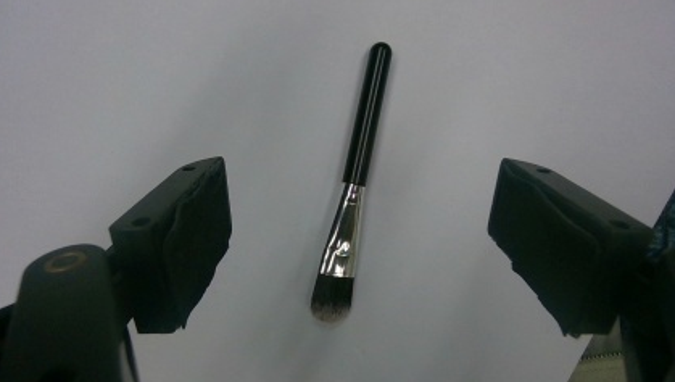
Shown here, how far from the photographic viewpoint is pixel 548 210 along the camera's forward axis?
0.265 feet

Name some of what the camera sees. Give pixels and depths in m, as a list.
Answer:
- black makeup brush (355, 184): 0.174 m

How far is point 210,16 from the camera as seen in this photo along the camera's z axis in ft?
0.610

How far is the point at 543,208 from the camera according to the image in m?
0.082

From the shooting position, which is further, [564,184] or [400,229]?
[400,229]

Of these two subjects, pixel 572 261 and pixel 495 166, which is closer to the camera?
pixel 572 261

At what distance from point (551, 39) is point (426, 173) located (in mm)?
102

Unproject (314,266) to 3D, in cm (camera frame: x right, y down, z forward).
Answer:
(-1.2, 3.9, 17.8)

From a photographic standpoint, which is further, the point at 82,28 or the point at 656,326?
the point at 82,28

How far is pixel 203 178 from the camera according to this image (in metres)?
0.089

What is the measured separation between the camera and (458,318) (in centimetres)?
17.8

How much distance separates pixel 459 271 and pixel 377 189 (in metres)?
0.060

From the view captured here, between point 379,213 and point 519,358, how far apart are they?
10.3cm

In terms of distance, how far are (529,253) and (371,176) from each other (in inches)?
4.01

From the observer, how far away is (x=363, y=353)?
17.5 cm

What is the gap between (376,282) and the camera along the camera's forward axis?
17.8 centimetres

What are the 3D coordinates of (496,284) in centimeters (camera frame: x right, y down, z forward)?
(8.2, 4.8, 18.0)

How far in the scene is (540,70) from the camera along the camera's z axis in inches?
7.41
